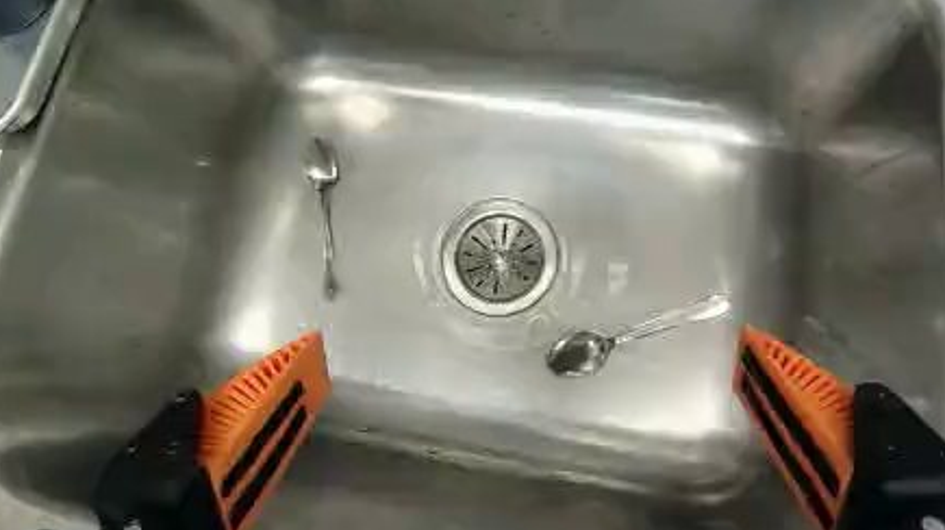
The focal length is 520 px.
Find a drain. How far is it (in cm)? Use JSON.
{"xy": [498, 244], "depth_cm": 48.7}
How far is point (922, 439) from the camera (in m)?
0.114
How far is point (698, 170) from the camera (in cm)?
48.8
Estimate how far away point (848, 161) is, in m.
0.384
